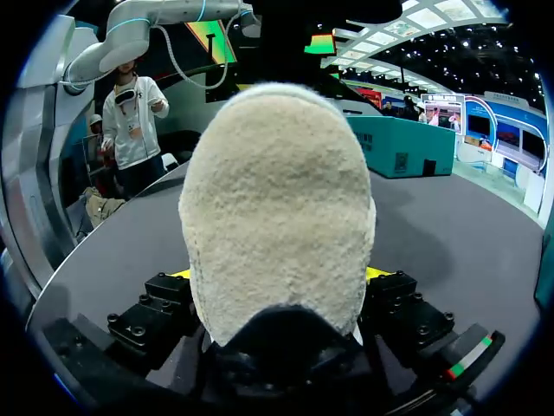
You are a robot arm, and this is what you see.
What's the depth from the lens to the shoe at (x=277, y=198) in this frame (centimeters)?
That's 5.3 cm.

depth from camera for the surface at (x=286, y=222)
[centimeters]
Roughly 5.2 cm.

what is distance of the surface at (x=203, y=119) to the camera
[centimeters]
Roughly 220.4 cm.

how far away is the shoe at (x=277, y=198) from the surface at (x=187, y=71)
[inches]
I'd say 120.5 in.

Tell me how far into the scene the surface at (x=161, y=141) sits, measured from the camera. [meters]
I'd estimate 2.166 m.

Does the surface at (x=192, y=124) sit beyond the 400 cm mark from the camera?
No

